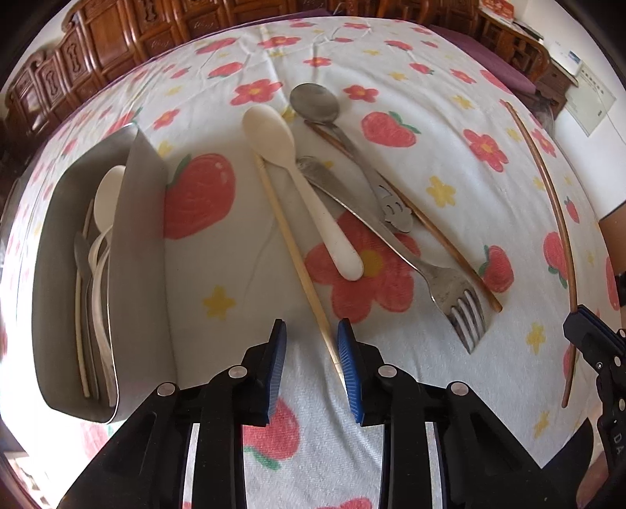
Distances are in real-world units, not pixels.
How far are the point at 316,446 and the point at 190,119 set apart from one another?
0.975 feet

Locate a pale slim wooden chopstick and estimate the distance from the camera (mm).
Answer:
[292, 245], 144 mm

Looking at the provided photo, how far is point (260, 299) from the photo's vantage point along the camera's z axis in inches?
5.31

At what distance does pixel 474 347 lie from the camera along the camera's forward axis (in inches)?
4.72

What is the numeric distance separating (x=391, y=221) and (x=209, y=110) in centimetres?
21.1

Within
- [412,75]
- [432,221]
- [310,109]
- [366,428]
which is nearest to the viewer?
[366,428]

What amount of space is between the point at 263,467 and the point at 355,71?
369 millimetres

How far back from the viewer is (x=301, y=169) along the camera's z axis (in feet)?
0.519

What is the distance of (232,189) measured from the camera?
0.521 ft

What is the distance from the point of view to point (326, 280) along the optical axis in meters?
0.137

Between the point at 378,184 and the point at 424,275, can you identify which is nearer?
the point at 424,275

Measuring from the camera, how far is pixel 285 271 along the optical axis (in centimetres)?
13.9

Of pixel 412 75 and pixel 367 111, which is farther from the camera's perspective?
pixel 412 75

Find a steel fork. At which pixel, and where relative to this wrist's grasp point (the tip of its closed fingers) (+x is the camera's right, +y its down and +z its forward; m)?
(395,247), offset (0.049, -0.046, 0.006)

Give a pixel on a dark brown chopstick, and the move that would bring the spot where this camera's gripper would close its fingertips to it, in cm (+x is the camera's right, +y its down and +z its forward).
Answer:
(430,229), offset (7.8, -5.9, 1.3)

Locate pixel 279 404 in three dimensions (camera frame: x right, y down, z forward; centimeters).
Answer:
(-1.8, 7.6, 11.6)

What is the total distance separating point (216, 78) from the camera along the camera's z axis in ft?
0.718

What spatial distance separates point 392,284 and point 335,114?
0.149m

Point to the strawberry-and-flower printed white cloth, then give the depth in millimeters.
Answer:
(219, 266), 142 millimeters

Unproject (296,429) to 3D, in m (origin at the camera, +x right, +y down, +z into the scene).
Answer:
(-0.009, 0.091, 0.112)

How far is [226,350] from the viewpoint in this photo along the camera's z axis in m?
0.126

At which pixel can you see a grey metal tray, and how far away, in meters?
[141, 251], 0.118 meters

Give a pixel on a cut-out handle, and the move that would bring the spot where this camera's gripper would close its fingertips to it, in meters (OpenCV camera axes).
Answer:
(396,213), offset (0.053, -0.068, 0.013)
